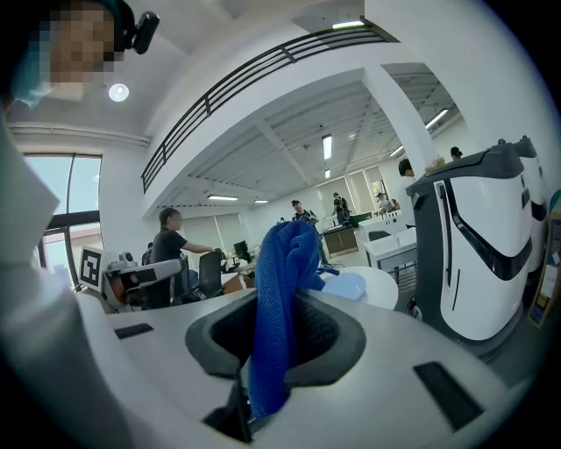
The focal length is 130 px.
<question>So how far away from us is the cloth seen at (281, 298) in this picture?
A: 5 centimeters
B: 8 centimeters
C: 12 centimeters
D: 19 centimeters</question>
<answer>B</answer>
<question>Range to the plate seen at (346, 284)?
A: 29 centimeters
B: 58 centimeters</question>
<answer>B</answer>
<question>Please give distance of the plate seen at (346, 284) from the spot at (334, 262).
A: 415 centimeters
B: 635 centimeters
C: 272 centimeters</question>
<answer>C</answer>
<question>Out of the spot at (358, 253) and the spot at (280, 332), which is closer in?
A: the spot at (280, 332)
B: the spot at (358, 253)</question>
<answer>A</answer>
